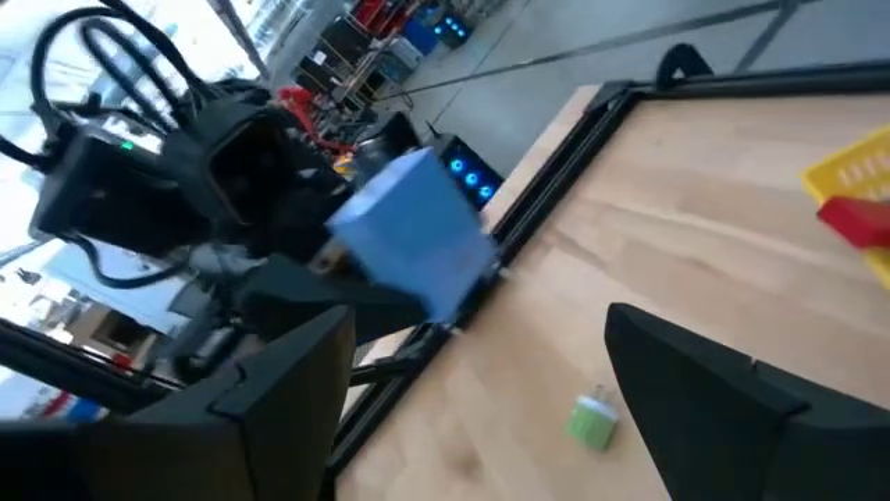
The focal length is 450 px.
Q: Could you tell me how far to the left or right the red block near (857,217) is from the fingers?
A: right 22.3 centimetres
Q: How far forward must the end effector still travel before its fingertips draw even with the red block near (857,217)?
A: 14.8 centimetres
